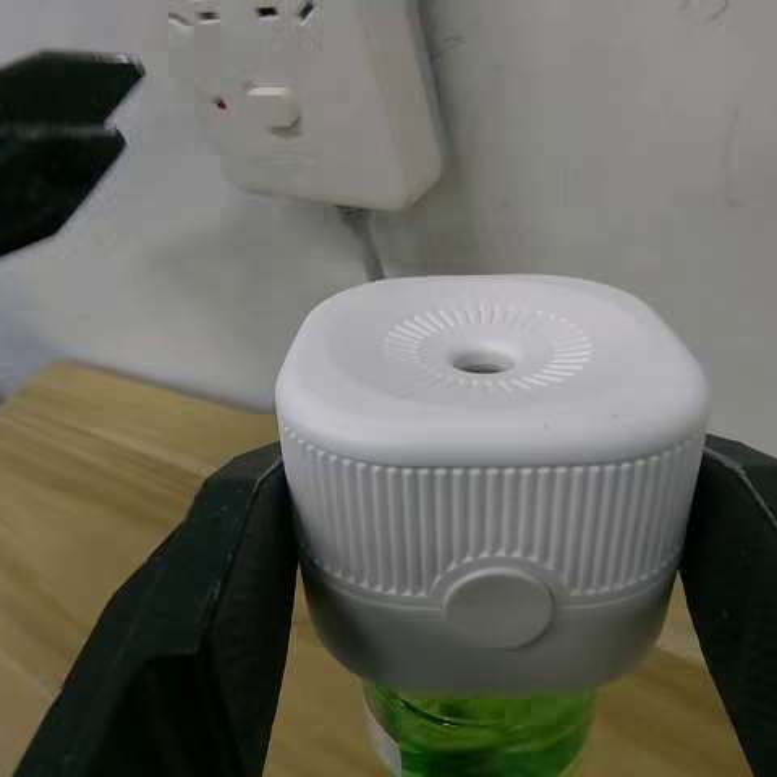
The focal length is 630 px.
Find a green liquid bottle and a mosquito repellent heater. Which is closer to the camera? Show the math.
Green liquid bottle: at (478, 729), depth ≈ 8.7 cm
Mosquito repellent heater: at (491, 486), depth ≈ 6.7 cm
Depths: 6.7 < 8.7
Closer: mosquito repellent heater
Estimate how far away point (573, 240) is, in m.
0.224
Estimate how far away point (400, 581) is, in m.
0.073
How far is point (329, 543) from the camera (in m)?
0.077
